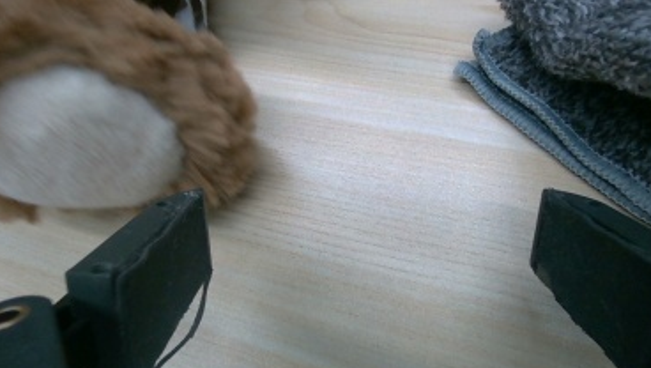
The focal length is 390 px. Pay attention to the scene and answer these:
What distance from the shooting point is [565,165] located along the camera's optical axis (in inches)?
4.73

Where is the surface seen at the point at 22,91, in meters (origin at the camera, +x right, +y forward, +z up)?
(-0.073, 0.093, 0.022)

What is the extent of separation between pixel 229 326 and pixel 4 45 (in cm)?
9.2

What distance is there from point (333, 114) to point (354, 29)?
47 millimetres

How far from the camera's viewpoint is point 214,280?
0.407ft

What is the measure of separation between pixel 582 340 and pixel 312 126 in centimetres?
10.7

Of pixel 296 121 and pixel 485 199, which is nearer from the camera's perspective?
pixel 485 199

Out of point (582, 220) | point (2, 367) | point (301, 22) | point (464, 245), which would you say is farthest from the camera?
point (301, 22)

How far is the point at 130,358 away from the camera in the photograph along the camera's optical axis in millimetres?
61

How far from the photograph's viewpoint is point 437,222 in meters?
0.119

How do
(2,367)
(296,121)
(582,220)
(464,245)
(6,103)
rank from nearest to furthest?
(2,367) < (582,220) < (6,103) < (464,245) < (296,121)

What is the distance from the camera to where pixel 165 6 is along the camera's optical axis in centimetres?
15.4

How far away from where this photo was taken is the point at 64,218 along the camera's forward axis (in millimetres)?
147

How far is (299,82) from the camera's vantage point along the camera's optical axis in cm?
15.7

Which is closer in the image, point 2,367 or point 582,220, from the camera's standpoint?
point 2,367

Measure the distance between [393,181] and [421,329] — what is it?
4.7 centimetres

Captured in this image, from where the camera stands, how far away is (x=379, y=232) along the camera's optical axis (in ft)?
0.398

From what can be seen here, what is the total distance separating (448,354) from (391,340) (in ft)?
0.050

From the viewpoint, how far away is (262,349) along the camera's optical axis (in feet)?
0.366

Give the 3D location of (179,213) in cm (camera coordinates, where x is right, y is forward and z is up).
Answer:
(-2.9, 7.7, -0.6)

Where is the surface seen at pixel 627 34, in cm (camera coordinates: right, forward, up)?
(7.1, 8.7, 3.5)

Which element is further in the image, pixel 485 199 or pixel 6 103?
pixel 485 199

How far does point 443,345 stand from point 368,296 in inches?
0.94
